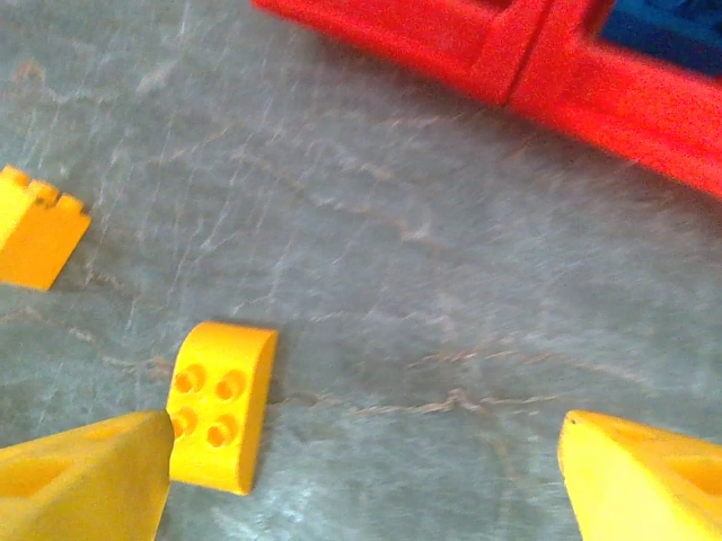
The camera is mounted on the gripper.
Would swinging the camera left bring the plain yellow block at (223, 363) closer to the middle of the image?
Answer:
Yes
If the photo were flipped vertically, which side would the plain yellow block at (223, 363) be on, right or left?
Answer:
Left
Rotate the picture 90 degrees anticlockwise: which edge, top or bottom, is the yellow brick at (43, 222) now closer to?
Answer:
Bottom
